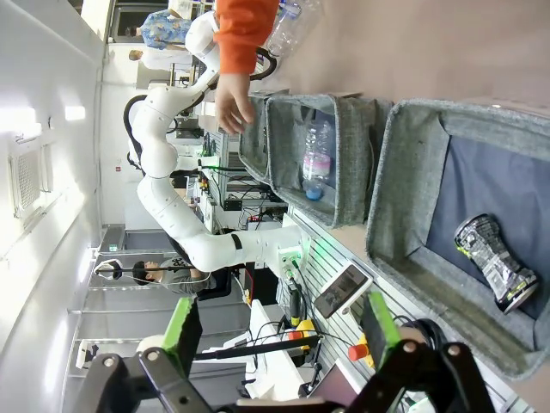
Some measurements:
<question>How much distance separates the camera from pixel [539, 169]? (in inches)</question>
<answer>about 9.3 inches</answer>
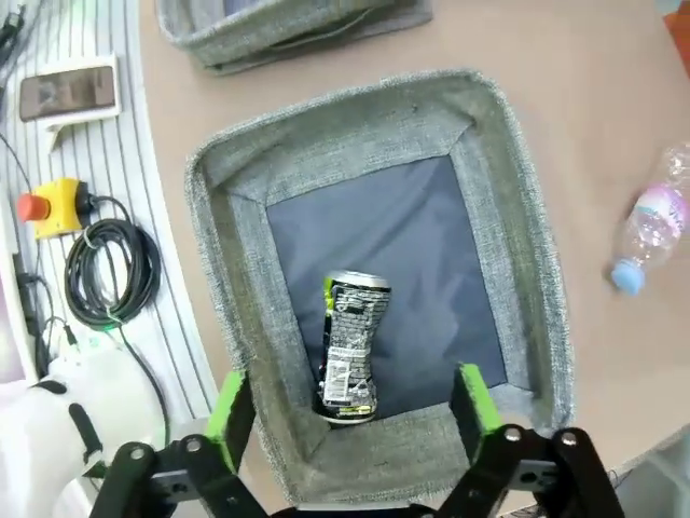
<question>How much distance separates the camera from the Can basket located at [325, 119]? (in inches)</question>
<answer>about 10.5 inches</answer>
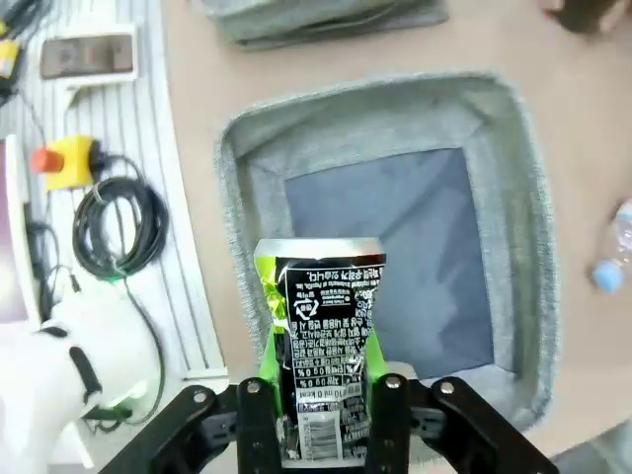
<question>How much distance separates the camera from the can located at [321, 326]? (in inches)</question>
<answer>about 4.4 inches</answer>
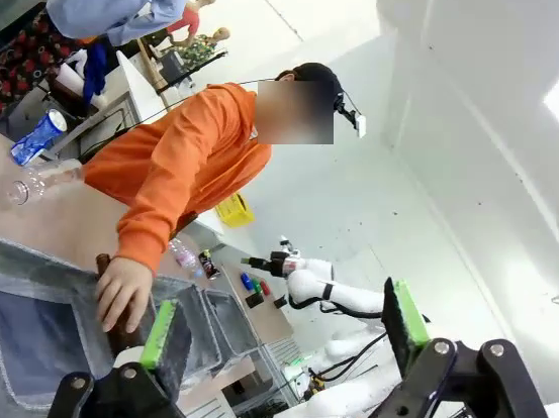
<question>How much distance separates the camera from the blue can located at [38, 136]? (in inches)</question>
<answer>about 22.7 inches</answer>
